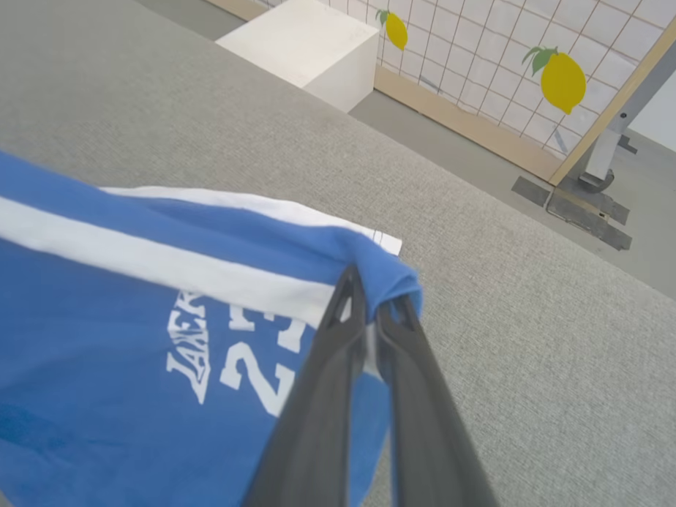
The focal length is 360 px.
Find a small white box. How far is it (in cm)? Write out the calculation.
Location: (303, 41)
Edges: (258, 16), (373, 77)
Size in the image = √((373 - 258)² + (77 - 16)²) = 130 px
Physical size ≈ 27.3 cm
Distance from the camera = focal length × physical size / size in the image = 360 × 27.3 / 130 = 75.6 cm
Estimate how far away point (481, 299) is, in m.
0.229
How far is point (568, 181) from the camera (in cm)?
74.3
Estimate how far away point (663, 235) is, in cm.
73.5
